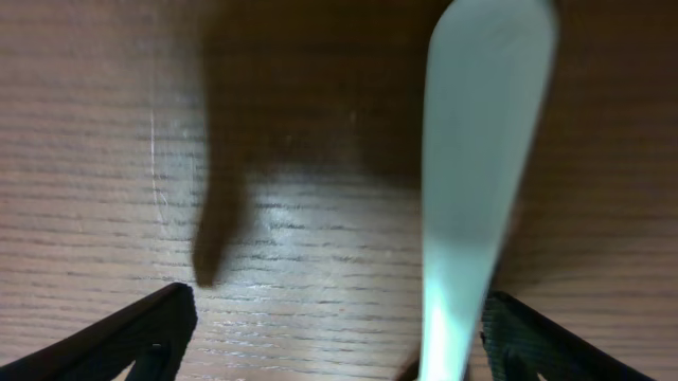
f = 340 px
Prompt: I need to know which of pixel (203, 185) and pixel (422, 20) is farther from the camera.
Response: pixel (203, 185)

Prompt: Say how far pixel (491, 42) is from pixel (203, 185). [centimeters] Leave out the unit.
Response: 7.3

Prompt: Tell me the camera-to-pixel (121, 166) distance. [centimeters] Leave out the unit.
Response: 8.7

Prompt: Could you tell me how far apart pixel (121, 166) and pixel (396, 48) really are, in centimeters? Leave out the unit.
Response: 7.3

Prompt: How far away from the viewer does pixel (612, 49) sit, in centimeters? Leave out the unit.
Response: 6.7

